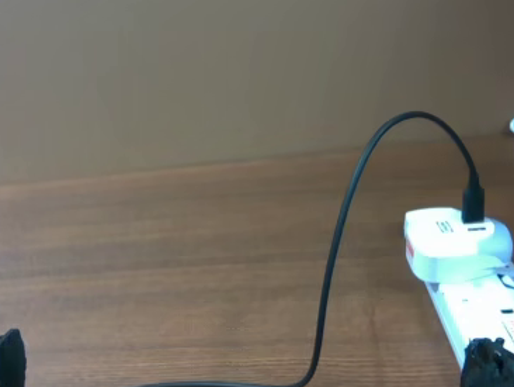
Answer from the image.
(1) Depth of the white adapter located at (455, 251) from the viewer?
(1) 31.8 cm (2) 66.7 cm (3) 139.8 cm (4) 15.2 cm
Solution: 1
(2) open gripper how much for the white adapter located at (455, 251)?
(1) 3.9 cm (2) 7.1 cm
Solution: 2
